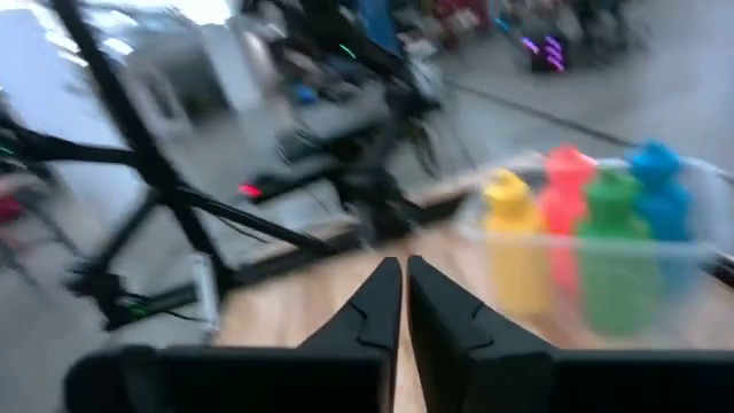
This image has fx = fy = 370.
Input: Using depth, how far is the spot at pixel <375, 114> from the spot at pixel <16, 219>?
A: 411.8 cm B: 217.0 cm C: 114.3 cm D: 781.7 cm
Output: A
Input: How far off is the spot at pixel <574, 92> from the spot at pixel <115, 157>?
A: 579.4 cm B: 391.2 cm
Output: B
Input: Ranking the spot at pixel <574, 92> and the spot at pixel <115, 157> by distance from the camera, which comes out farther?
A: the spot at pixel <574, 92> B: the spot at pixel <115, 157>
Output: A
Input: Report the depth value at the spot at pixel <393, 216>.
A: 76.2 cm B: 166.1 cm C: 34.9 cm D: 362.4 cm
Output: A
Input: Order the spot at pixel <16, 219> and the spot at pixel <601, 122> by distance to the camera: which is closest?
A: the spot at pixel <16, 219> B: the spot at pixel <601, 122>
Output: B
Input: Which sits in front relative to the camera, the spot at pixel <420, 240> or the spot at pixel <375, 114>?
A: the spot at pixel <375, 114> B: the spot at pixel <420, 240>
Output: B
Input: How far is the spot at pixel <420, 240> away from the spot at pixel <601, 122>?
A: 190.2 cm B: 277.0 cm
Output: B
